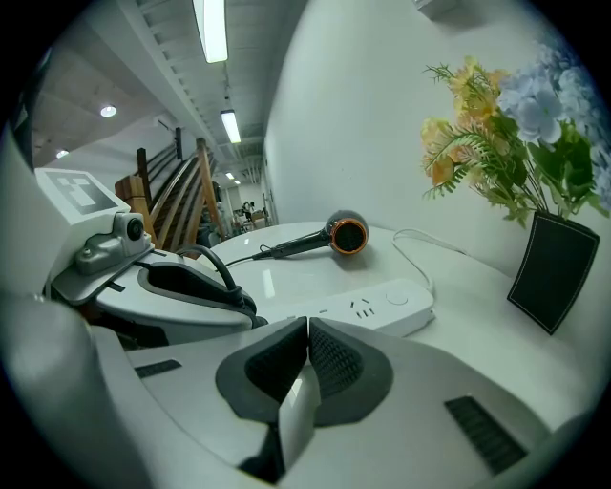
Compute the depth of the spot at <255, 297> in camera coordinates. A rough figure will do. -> 225 mm
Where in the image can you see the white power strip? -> <382, 306>
